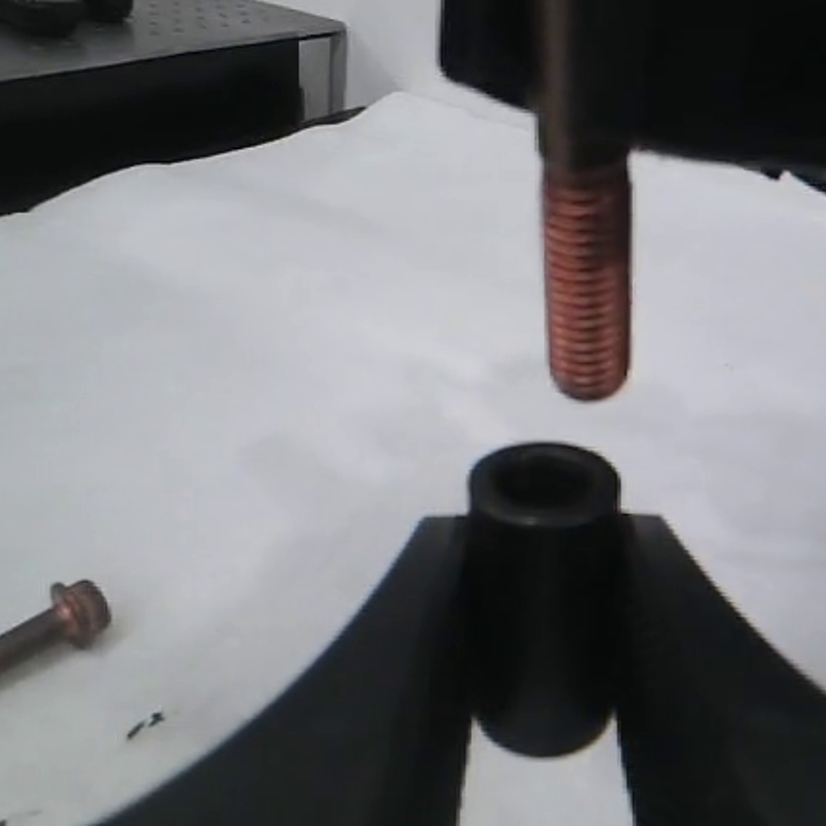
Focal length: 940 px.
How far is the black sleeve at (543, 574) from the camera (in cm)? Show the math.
Actual size: about 3.6 cm
Endpoints: (539, 758), (547, 443)
Apparent size = sqrt((547 - 539)^2 + (758 - 443)^2) = 315 px
Depth = focal length * actual size / apparent size = 940 * 3.6 / 315 = 10.7 cm
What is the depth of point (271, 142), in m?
0.678
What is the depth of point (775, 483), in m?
0.389
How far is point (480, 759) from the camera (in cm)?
25.4
